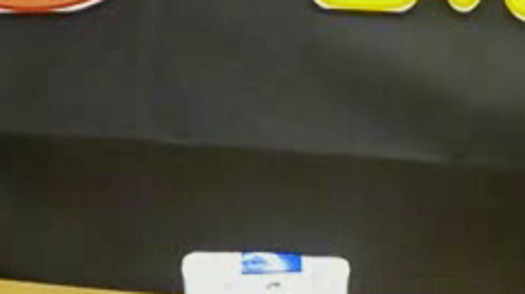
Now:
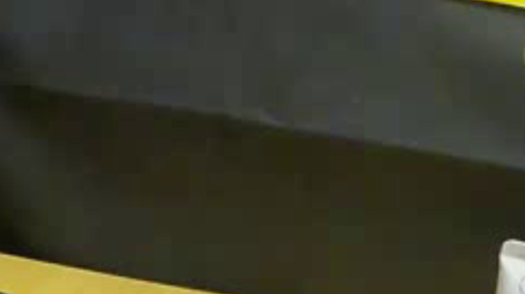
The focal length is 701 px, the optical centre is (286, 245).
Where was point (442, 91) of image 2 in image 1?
[325, 96]
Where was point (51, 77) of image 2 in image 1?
out of view
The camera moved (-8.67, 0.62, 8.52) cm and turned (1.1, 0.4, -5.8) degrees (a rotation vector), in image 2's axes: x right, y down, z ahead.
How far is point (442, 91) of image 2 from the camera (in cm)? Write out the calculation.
Match in image 1: (325, 96)
Lens distortion: too large to triangulate
Depth by eye ≈ 58.1 cm
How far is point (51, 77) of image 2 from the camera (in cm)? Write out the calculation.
Match in image 1: out of view, so can't triangulate
Depth by eye ≈ 59.8 cm
